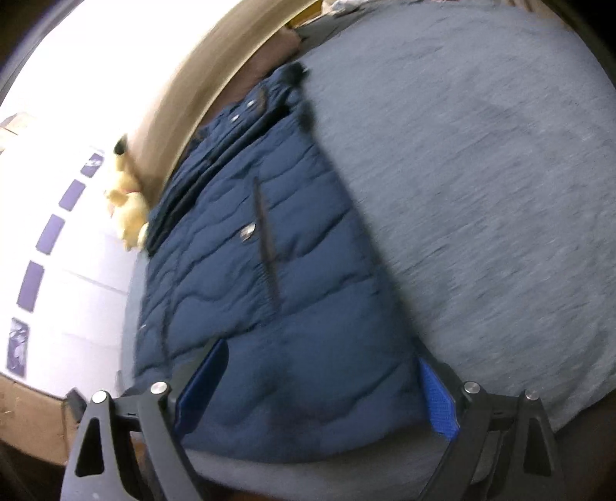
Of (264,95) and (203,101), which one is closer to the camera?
(264,95)

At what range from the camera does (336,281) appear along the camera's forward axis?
13.4 centimetres

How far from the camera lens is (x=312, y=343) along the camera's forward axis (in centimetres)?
12.7

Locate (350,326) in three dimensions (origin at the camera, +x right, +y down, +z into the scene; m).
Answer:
(0.019, 0.028, 0.120)

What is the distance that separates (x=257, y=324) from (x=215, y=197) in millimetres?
215

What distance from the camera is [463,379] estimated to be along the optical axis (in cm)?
8.5

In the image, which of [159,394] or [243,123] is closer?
[159,394]

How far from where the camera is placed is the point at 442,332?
0.099 m

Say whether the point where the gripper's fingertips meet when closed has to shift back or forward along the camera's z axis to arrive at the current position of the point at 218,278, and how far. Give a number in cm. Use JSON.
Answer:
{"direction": "forward", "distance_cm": 6.7}

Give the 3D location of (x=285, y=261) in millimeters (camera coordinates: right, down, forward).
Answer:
(-19, -8, 161)

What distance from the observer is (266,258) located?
0.172 meters

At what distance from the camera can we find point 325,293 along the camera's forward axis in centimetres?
13.6

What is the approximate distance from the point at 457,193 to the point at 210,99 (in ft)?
2.566

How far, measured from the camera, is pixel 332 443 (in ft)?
0.323

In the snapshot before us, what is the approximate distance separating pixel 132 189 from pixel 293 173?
809mm

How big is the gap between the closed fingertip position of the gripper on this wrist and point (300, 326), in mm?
12

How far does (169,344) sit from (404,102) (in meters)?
0.333

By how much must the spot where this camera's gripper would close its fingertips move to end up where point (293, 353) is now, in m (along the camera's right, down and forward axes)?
(-0.012, 0.010, 0.001)

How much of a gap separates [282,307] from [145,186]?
3.136ft

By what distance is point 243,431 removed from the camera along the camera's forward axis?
12.4cm

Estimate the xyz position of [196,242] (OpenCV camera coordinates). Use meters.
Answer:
(-0.141, -0.037, 0.261)

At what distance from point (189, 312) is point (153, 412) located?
170 millimetres

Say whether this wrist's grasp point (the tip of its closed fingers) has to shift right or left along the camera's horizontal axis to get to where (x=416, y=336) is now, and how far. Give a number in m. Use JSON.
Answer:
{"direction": "right", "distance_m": 0.050}

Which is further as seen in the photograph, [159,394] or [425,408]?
[425,408]

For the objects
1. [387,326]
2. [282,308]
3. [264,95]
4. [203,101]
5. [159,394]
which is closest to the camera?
[159,394]

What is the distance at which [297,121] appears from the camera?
0.779 feet

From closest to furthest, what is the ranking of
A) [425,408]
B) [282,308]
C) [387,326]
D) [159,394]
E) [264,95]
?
[159,394], [425,408], [387,326], [282,308], [264,95]
